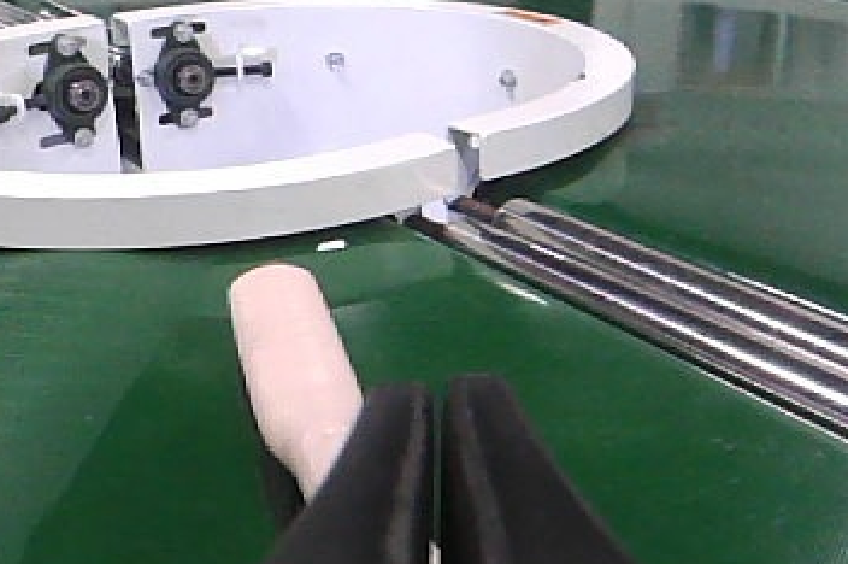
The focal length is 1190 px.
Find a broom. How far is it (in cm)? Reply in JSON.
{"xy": [290, 338], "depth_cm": 45.1}
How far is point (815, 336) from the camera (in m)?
0.571
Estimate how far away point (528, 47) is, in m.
1.090
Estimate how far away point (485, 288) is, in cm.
62.9
